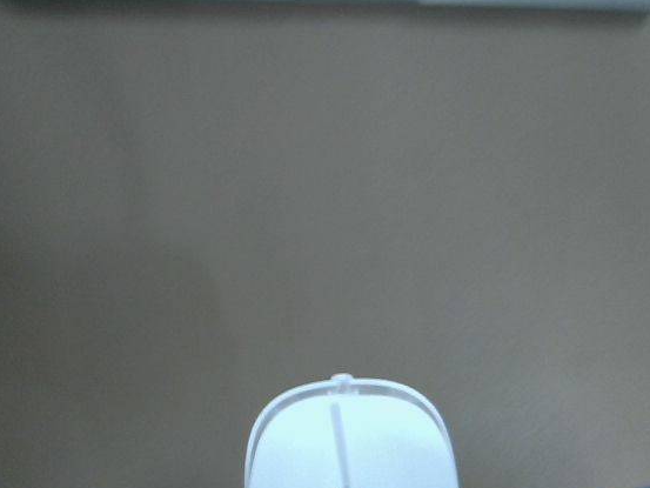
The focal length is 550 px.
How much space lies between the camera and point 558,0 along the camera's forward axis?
0.250m

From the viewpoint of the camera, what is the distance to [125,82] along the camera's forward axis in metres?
0.217

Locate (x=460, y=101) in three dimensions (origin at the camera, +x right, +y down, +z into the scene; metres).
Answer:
(0.060, -0.064, 0.246)

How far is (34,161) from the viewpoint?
0.213 metres

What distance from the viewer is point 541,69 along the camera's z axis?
0.252 meters

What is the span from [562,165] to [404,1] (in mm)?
105

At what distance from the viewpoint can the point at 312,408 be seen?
149mm

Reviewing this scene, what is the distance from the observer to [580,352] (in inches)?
10.56

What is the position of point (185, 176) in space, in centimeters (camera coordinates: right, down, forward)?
(-5.8, -2.8, 22.5)

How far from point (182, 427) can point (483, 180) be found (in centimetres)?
17.3

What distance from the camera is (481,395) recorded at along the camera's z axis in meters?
0.260

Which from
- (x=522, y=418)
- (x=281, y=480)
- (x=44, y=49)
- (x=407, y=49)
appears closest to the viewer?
(x=281, y=480)

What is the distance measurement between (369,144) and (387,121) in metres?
0.013

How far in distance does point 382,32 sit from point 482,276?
119mm

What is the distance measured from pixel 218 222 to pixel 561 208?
16.0cm

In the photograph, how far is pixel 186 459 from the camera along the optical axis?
0.769 feet

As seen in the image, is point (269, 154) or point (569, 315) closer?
point (269, 154)

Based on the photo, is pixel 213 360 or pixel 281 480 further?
pixel 213 360

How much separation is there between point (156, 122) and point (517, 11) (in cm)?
16.7

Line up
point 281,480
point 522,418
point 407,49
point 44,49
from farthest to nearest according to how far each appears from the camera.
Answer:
point 522,418, point 407,49, point 44,49, point 281,480

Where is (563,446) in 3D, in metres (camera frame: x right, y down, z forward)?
(0.117, 0.100, 0.270)

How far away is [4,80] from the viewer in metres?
0.209

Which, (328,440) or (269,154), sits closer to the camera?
(328,440)
